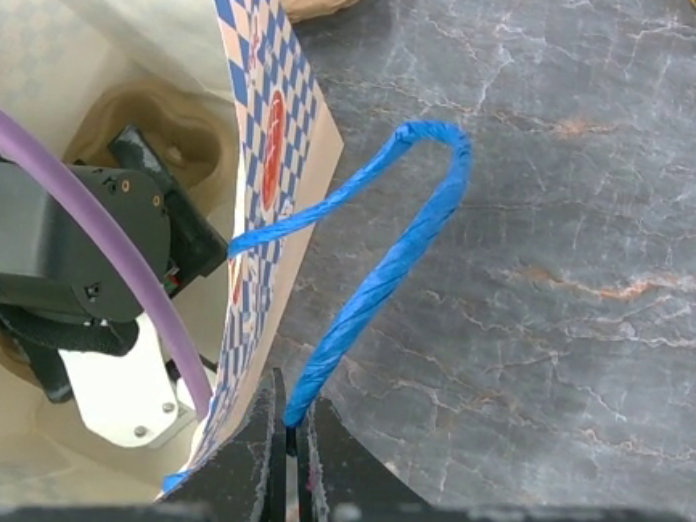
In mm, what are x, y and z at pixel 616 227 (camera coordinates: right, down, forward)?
(172, -21, 420)

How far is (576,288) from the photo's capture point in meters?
0.42

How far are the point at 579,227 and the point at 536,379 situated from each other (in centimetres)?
10.3

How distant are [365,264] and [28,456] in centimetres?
26.7

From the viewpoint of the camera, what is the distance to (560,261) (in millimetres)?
421

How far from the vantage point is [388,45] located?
45.6 centimetres

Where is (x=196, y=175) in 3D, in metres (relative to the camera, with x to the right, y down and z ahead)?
(-0.108, -0.060, 0.449)

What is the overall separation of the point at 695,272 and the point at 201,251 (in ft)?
1.01

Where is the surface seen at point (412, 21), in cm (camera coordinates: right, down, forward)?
(4.4, -16.6, 45.7)

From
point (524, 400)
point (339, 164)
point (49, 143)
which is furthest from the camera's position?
point (339, 164)

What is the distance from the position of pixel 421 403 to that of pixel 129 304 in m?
0.24

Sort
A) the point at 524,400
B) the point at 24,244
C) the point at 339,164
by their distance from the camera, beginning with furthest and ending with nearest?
the point at 339,164
the point at 524,400
the point at 24,244

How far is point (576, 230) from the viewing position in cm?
42.3

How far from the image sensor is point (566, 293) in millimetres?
418

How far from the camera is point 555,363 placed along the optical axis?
41.2 cm

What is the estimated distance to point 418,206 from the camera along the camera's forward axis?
0.44 meters

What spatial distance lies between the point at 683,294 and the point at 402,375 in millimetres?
184

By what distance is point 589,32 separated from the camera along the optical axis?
1.444 feet

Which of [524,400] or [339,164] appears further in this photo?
[339,164]

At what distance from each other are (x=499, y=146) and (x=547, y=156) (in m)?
0.03

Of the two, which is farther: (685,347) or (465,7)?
(465,7)

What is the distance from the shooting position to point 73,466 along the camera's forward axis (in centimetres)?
41.9

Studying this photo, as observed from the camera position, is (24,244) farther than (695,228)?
No
